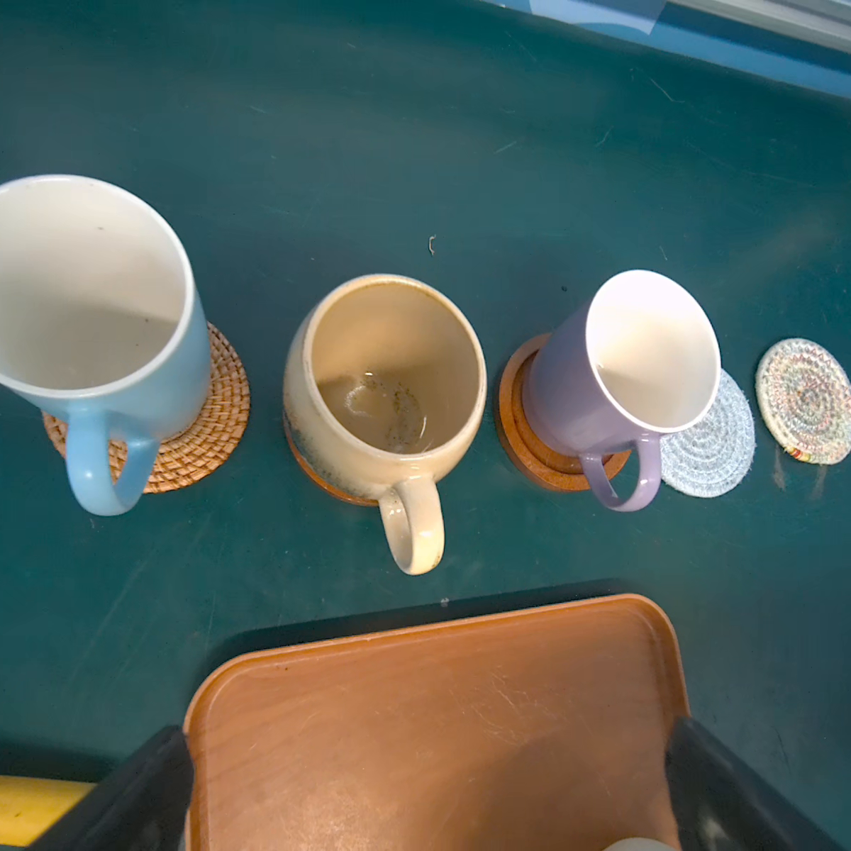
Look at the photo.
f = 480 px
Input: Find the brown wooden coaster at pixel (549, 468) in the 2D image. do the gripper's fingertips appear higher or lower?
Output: Lower
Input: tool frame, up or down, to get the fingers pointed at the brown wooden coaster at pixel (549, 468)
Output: Down
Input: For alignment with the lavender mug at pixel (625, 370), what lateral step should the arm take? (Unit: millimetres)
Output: 138 mm to the right
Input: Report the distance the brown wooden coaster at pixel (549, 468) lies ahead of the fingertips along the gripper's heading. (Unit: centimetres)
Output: 22.6 cm
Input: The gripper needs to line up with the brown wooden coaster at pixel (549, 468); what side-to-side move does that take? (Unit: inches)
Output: 3.5 in to the right
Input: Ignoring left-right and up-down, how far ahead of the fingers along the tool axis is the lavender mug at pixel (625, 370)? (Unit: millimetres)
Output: 249 mm
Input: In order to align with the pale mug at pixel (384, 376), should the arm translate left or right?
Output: Left
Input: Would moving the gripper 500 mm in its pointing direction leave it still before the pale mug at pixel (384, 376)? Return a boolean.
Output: False
